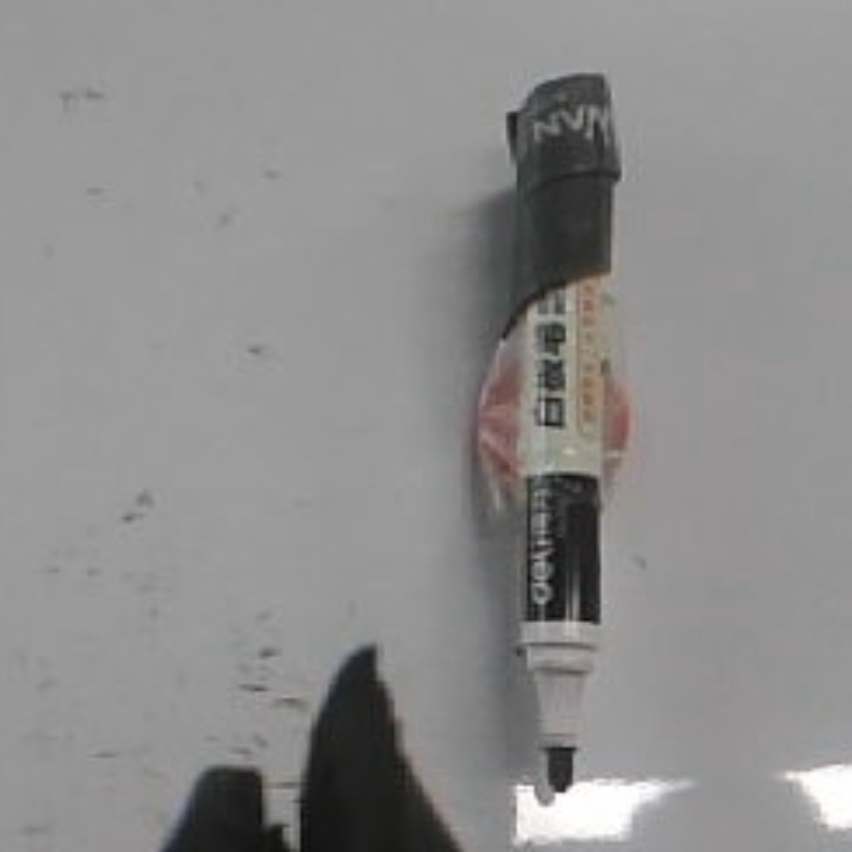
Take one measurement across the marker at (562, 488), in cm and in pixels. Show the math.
Real span ≈ 13.6 cm
Opposite edges: (562, 78), (562, 790)
Span in pixels = 790 - 78 = 712 px
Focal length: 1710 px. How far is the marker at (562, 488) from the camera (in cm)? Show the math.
Depth = focal length * real span / span in pixels = 1710 * 13.6 / 712 = 32.7 cm
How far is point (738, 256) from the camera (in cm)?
35.2
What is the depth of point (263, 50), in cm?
36.9
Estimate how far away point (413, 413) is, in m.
0.35
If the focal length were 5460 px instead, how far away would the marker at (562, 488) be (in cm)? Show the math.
Depth = focal length * real span / span in pixels = 5460 * 13.6 / 712 = 104.3 cm
